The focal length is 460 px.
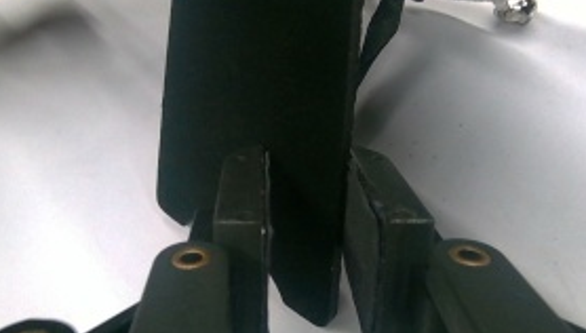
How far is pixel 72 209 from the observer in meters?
0.162

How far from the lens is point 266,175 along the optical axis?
8.9cm

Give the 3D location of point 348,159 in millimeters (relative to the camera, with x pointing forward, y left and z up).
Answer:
(93, -11, 2)

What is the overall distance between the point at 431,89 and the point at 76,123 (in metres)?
0.140

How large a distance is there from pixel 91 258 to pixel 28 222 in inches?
1.39

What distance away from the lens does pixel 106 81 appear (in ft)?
0.644

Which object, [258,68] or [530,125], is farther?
[530,125]

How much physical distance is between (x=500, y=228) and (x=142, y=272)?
0.105 m

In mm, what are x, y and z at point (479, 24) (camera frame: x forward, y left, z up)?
(164, -65, 50)

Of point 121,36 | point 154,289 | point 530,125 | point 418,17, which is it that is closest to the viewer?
point 154,289

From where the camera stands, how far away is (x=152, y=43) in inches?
7.99

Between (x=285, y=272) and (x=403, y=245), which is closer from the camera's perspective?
(x=403, y=245)

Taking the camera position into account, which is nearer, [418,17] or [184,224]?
[184,224]

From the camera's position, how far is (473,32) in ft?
0.531

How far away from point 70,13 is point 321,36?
194 mm

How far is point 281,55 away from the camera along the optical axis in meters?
0.100

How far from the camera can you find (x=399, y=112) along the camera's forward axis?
0.497 ft

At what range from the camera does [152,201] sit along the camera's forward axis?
0.155 m

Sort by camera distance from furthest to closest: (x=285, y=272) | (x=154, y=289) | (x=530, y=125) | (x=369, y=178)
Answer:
(x=530, y=125)
(x=285, y=272)
(x=369, y=178)
(x=154, y=289)

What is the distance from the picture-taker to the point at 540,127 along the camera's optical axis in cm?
13.7

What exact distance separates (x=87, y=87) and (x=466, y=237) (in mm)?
164

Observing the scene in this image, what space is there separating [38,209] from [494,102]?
16.3cm

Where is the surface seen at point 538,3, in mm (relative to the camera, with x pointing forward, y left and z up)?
(162, -84, 57)
